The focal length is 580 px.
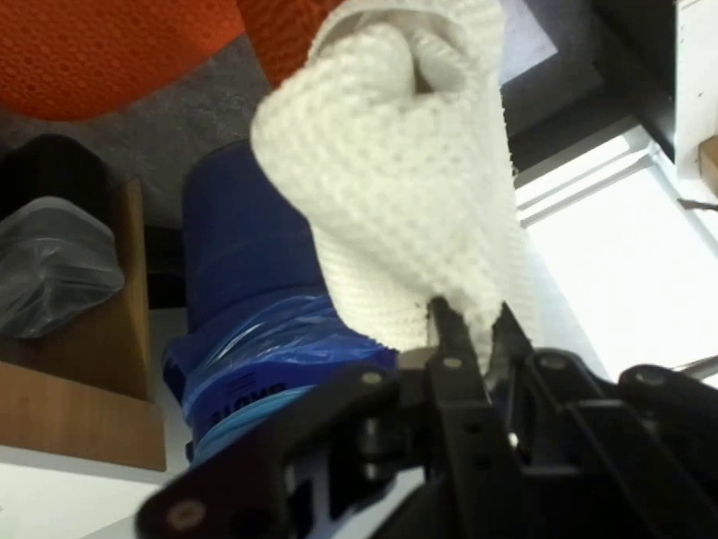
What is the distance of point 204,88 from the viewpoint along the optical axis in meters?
1.504

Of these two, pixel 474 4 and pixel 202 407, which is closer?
pixel 474 4

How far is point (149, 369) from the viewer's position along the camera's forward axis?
133.8cm

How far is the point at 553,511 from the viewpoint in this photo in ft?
0.287

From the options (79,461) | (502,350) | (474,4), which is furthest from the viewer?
(79,461)

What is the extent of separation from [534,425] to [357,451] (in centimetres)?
4.0

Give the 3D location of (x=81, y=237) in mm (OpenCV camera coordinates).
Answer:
(-653, -75, 1361)

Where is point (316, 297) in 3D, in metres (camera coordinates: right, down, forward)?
(-0.094, 0.061, 1.270)

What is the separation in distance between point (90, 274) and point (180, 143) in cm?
45.8

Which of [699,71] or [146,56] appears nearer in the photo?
[146,56]

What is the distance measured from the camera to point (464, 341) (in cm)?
14.0

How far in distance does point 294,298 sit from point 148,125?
690 millimetres

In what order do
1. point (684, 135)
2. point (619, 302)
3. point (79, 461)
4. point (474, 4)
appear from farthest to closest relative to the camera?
point (619, 302) > point (684, 135) > point (79, 461) > point (474, 4)

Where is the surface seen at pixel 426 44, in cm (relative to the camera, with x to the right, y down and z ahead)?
(1.9, -6.5, 16.6)

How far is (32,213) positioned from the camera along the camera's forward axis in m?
1.318

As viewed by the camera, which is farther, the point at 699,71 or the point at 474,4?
the point at 699,71

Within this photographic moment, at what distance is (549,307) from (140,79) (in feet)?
4.377

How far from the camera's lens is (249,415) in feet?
3.741

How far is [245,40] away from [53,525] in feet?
3.734

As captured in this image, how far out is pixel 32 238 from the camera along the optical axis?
1285mm

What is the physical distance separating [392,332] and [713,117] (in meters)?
1.608

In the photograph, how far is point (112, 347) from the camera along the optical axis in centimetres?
139.8

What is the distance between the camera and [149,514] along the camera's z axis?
0.085m
